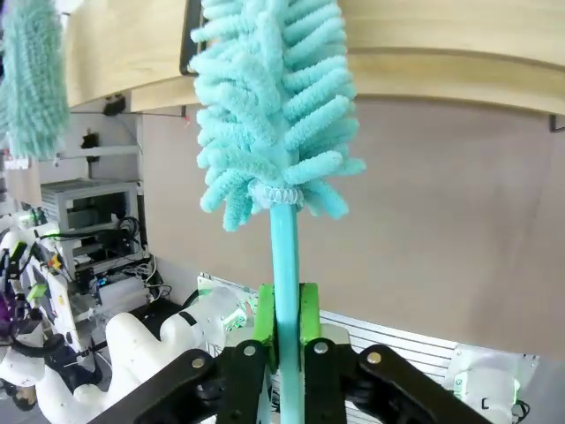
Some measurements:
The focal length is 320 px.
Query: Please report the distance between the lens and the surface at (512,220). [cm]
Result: 43.8 cm
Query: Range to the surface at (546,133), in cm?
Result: 37.9 cm
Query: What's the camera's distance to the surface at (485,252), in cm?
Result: 47.2 cm
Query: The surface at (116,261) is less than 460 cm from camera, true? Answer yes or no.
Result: yes
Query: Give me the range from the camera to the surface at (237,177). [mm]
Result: 121 mm
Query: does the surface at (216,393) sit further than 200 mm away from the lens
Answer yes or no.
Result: no
